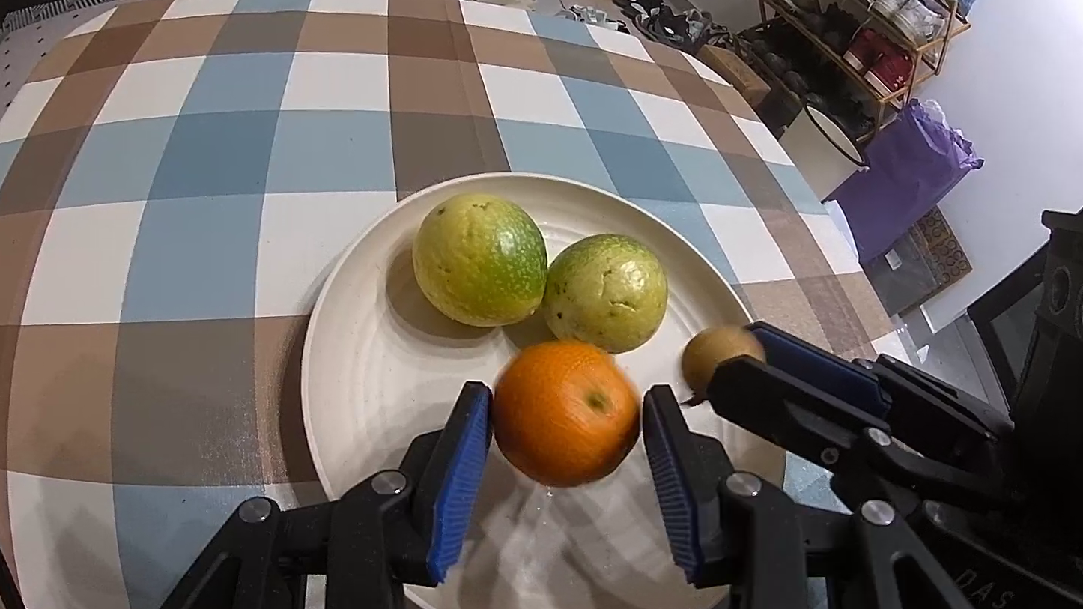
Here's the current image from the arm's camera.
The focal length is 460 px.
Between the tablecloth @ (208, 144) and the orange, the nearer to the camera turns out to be the orange.
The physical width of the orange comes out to 0.039 m.
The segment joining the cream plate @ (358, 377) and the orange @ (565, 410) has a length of 0.086 m.
